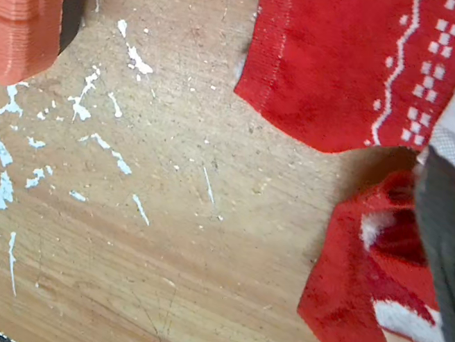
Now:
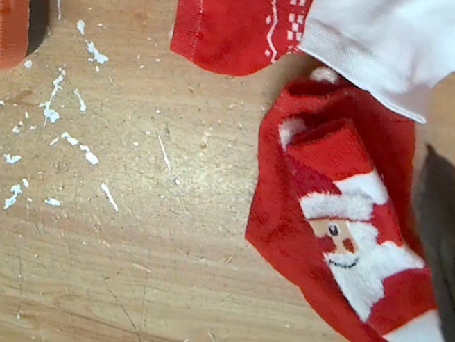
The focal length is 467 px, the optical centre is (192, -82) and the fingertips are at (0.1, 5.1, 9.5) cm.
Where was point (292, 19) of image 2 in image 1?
[412, 116]
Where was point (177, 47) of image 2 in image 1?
[244, 92]
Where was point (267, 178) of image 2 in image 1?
[334, 261]
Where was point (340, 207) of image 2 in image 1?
[428, 336]
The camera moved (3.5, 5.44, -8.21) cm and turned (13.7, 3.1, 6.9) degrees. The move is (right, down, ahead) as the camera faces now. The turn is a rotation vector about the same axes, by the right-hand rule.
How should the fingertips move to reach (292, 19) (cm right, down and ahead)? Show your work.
Match in image 1: (412, 116)
Lens distortion: small
Corrected for the turn = (412, 116) rotated by (-13.7, -3.1, -6.9) degrees = (441, 226)
Shift in y = 226 − 19 = 207 px
Pixels from centre = 226 − (-82) = 308 px
Depth = (focal length × move down − pixels from centre × move ahead) ÷ shift = (467 × 5.44 − 308 × (-8.21)) ÷ 207 = (2540.48 − (-2528.68)) ÷ 207 = 5069.16 ÷ 207 = 24.5 cm
Right of the camera ≈ 5.2 cm
Down from the camera ≈ 4.9 cm
Offset = (right, down, depth) − fingertips = (5.2, 4.9, 24.5) − (0.1, 5.1, 9.5) = (5.1, -0.2, 15.0) cm
Would closing now pinch that exact spot? no
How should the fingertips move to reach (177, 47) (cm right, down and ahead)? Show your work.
Match in image 1: (244, 92)
Lens distortion: small
Corrected for the turn = (244, 92) rotated by (-13.7, -3.1, -6.9) degrees = (254, 225)
Shift in y = 225 − 47 = 178 px
Pixels from centre = 225 − (-82) = 307 px
Depth = (focal length × move down − pixels from centre × move ahead) ÷ shift = (467 × 5.44 − 307 × (-8.21)) ÷ 178 = (2540.48 − (-2520.47)) ÷ 178 = 5060.95 ÷ 178 = 28.4 cm
Right of the camera ≈ -0.9 cm
Down from the camera ≈ 7.3 cm
Offset = (right, down, depth) − fingertips = (-0.9, 7.3, 28.4) − (0.1, 5.1, 9.5) = (-1.0, 2.2, 18.9) cm
Would closing now pinch that exact spot? no
